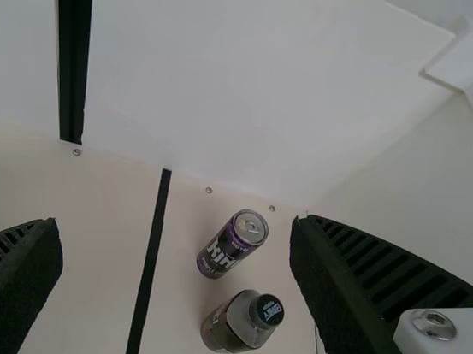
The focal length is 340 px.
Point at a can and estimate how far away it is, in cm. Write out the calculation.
Pixel: (227, 249)
Opposite edges: (219, 232), (244, 257)
Size in pixels = √((244 − 219)² + (257 − 232)²) = 35 px
Real size ≈ 5.1 cm
Distance = focal length × real size / size in pixels = 340 × 5.1 / 35 = 49.5 cm
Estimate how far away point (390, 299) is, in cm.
7.3
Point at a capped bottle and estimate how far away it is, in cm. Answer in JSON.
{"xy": [236, 325], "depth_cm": 42.2}
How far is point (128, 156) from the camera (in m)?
0.636
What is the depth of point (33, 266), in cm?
9.5
